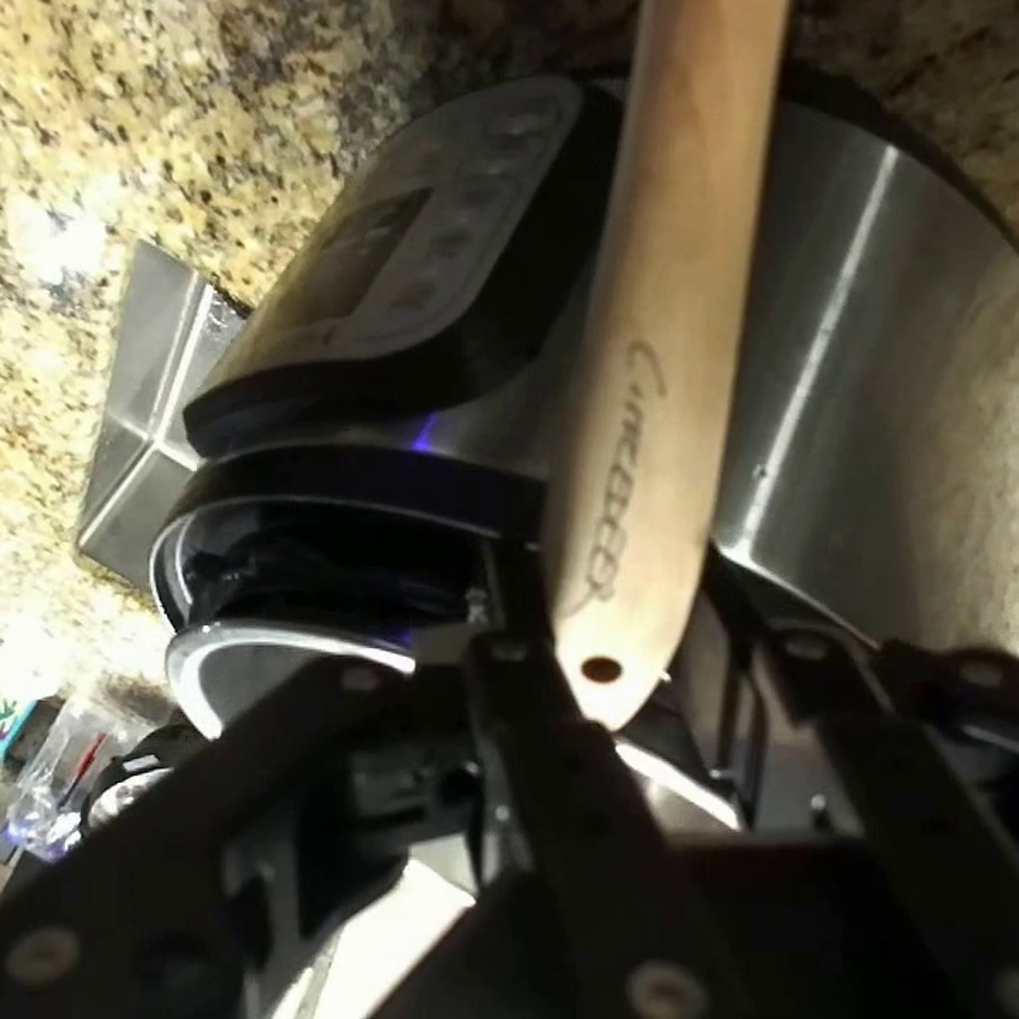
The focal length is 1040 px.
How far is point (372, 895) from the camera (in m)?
0.120
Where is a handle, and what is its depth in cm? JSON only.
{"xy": [634, 479], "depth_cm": 14.6}
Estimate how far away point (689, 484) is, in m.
0.147
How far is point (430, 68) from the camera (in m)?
0.355
